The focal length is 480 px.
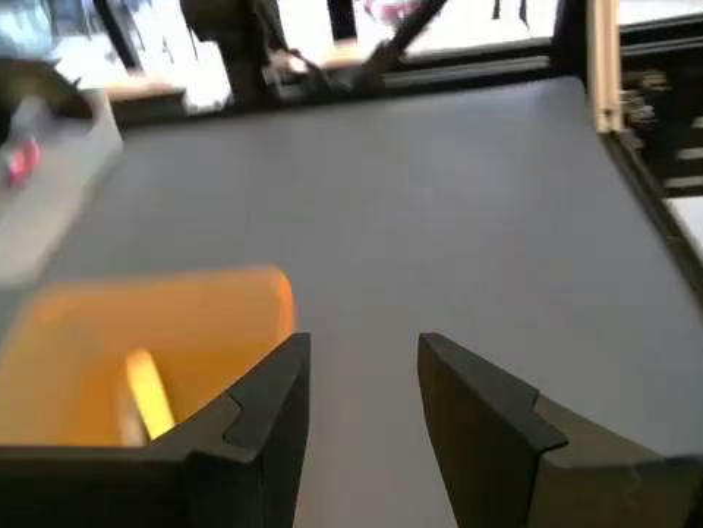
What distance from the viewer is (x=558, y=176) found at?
0.430m

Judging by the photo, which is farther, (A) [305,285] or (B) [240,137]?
(B) [240,137]

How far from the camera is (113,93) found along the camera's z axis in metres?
0.622

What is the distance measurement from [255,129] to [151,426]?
360 millimetres

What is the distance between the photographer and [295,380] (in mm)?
78

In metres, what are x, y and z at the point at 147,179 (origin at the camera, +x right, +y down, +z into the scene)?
(-0.226, -0.093, 0.509)

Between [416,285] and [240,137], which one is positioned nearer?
[416,285]

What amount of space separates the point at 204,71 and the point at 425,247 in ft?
1.399

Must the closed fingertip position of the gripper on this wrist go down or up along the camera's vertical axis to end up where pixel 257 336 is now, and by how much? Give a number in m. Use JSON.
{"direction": "down", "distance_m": 0.032}

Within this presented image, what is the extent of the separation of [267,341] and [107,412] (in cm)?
12.1

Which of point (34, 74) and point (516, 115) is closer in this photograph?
point (34, 74)

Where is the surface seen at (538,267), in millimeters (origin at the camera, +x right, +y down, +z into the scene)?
(139, 3, 365)

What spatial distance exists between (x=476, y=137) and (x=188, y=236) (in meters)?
0.300

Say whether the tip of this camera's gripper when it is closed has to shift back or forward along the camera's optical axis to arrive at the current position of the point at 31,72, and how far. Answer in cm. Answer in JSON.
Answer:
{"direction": "forward", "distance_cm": 9.1}

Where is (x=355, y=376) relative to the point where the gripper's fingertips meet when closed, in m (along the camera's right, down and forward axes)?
(-0.001, 0.055, 0.210)

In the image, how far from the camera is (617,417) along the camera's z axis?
0.284m

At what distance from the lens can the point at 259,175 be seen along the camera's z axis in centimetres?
48.7

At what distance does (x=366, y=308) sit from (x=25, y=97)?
24.6 cm

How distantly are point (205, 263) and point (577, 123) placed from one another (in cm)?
38.0

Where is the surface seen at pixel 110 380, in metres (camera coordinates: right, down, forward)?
(-0.177, 0.086, 0.335)

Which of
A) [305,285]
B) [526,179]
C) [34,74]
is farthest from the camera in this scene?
[526,179]

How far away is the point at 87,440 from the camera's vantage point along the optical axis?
30.5 centimetres

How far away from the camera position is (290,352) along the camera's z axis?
3.56 inches

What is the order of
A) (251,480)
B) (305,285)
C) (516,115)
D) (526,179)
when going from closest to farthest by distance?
(251,480) < (305,285) < (526,179) < (516,115)

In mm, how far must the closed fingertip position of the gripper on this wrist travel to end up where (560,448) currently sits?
55

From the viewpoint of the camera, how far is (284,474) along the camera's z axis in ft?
0.230

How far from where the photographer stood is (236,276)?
30.0 cm
